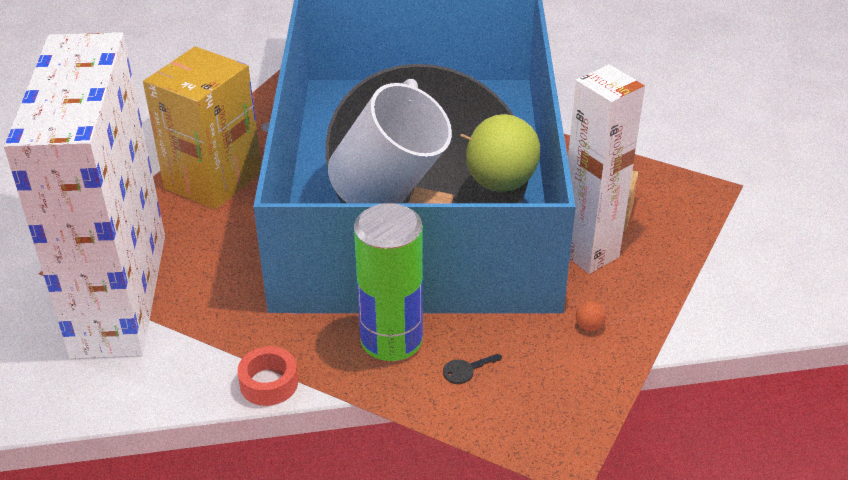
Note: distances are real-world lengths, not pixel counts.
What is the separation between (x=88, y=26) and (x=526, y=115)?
56.1 centimetres

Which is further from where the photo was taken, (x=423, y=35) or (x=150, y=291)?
(x=423, y=35)

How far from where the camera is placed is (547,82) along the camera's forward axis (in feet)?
3.442

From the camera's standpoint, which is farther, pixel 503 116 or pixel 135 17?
pixel 135 17

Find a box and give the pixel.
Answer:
(204, 126)

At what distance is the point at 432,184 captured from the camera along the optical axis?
1058mm

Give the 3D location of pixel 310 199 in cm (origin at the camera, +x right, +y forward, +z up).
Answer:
(-11.2, 107.8, 4.0)

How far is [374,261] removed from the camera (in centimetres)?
84.1

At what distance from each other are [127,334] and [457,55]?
1.679 feet

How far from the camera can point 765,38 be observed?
1318mm

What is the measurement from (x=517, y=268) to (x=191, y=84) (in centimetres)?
34.8

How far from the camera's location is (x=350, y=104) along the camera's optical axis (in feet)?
3.325

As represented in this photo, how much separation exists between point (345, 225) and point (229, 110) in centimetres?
21.3

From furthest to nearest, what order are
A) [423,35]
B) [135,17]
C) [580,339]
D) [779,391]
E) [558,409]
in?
1. [779,391]
2. [135,17]
3. [423,35]
4. [580,339]
5. [558,409]

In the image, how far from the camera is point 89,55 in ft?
2.851

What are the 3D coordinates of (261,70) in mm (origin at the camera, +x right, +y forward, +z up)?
(-188, 1266, 196)

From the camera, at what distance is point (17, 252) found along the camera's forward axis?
1.025 m

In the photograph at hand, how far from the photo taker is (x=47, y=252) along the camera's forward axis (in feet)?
2.766
